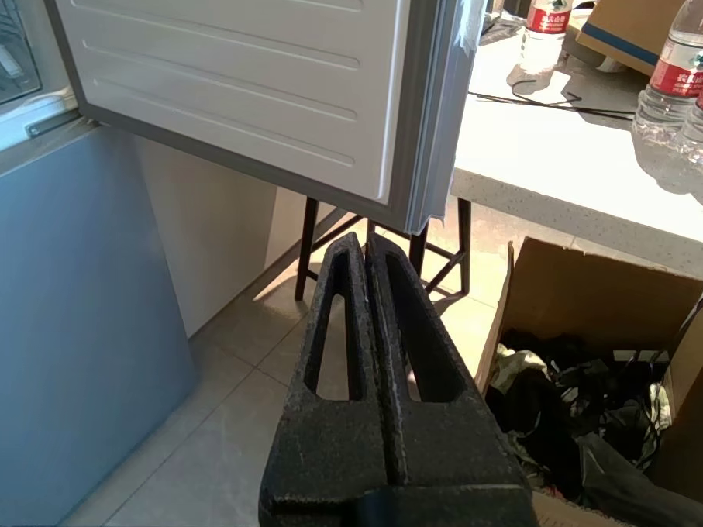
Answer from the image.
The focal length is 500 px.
**Determine whether pixel 63,265 or the tiled floor @ 226,450 is closer to the camera.**
pixel 63,265

**Which object, pixel 153,506 or pixel 560,336, has more distance to the camera?**
pixel 560,336

**Is pixel 574,397 located more distant from the camera compared to pixel 93,383?**
yes

